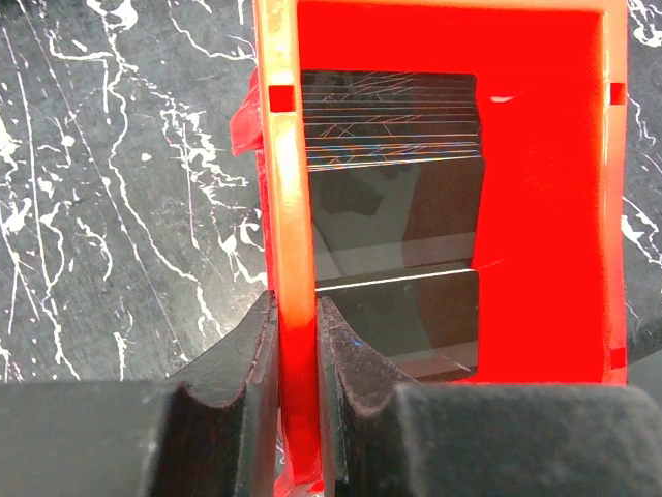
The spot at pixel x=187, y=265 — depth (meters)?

I'd estimate 0.25 meters.

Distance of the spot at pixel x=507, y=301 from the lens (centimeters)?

Close to 20 centimeters.

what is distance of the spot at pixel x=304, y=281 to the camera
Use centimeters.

Roughly 12 centimeters.

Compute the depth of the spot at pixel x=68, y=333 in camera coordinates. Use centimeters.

It's about 23 centimeters away.

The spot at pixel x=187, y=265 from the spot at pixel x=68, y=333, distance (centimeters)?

roughly 7 centimeters

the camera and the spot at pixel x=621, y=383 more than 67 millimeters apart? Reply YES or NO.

YES

